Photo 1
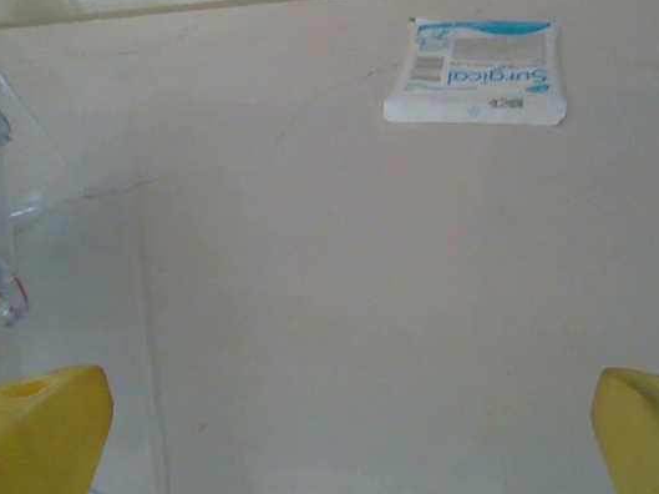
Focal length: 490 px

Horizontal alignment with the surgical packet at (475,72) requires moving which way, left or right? Hmm, right.
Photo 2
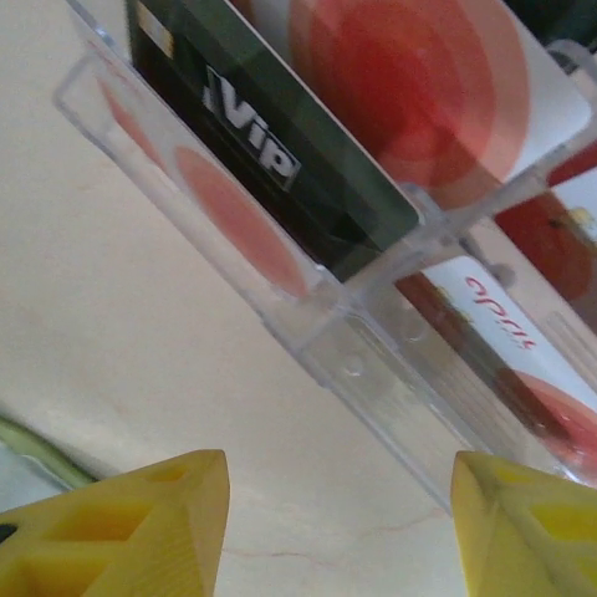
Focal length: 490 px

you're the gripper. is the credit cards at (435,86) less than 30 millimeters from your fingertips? no
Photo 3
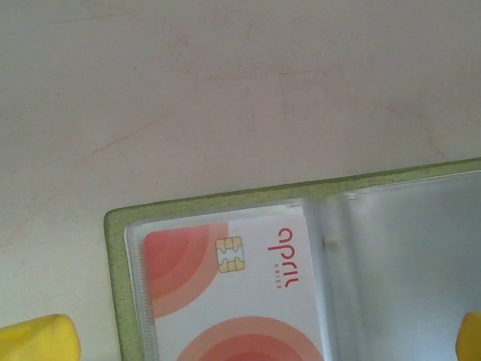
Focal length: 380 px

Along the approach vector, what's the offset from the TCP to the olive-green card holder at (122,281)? About 35 millimeters.
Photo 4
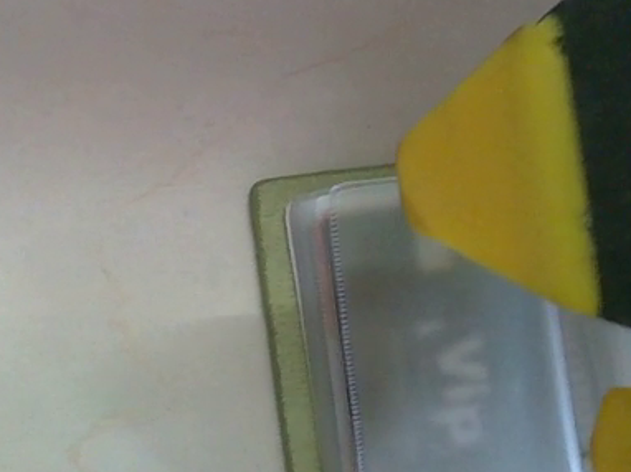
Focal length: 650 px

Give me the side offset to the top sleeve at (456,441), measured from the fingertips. 44 millimeters to the right, approximately.
